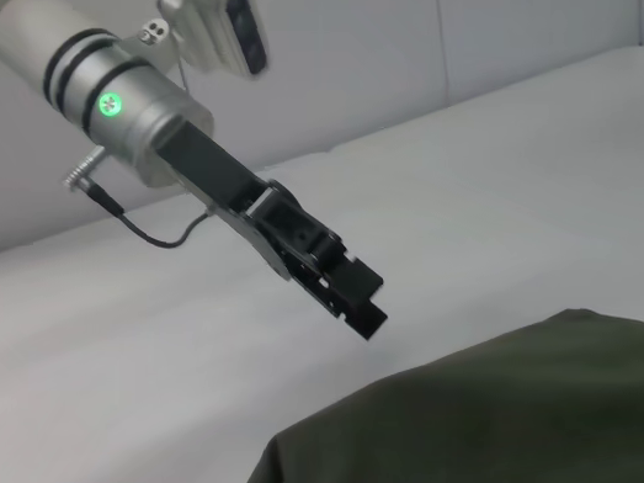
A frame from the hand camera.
Pick the farther one: the surface at (324, 355) or the surface at (309, 178).

surface at (309, 178)

In this image, which is closer: the surface at (205, 94) or the surface at (4, 35)?

surface at (4, 35)

The surface at (637, 28): more than 51cm from the lens or not?

yes

Find the distance between the surface at (517, 110) and the surface at (309, 178). [cm]

32.0

From where this photo was taken, how far away is the surface at (517, 110), in cm?

101.0

